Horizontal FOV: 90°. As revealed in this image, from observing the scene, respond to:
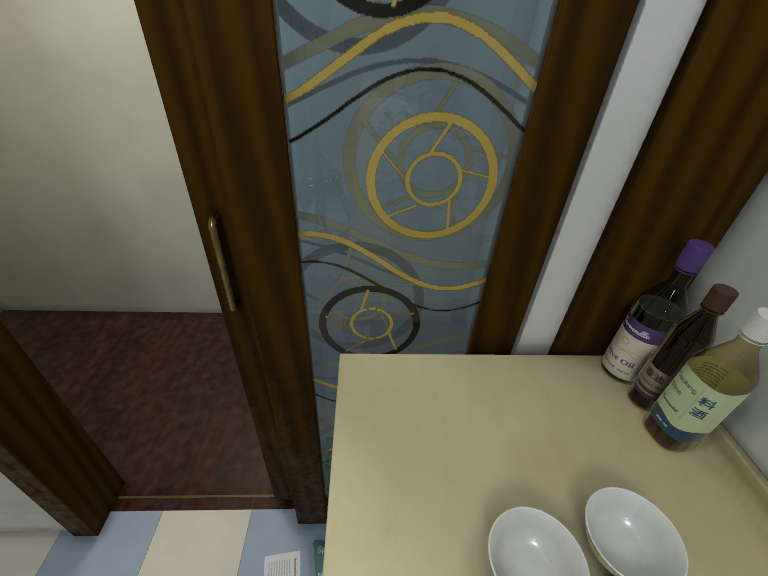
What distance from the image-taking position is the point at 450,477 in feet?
1.829

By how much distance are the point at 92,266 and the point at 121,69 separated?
98.9cm

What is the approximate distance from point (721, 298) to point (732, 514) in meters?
0.304

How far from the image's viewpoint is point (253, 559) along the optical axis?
1.211 metres

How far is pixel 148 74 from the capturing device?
1.397 metres

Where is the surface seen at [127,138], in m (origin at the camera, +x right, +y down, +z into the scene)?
(-1.028, -0.599, 1.531)

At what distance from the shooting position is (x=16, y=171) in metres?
1.597

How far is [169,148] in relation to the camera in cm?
156.0

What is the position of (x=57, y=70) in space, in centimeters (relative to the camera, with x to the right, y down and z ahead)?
(-118.0, -78.6, 138.0)

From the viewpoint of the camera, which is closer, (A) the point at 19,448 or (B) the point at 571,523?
(B) the point at 571,523

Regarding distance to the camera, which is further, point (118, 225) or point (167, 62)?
point (118, 225)

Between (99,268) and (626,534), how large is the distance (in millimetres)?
2273

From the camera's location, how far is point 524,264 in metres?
0.663

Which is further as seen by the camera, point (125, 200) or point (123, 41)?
point (125, 200)

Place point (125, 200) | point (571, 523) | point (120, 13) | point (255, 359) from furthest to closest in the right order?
point (125, 200) → point (120, 13) → point (255, 359) → point (571, 523)

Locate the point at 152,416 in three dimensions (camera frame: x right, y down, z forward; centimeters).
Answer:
(-96.4, 53.5, 159.0)

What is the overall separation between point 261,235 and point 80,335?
1902 mm

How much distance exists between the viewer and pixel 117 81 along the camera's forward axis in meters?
1.407

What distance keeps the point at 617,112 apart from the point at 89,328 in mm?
2382

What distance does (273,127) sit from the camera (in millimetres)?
512

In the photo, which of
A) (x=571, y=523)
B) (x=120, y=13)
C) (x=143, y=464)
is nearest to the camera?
(x=571, y=523)

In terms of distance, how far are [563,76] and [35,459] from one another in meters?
1.433

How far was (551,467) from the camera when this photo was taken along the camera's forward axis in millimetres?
577
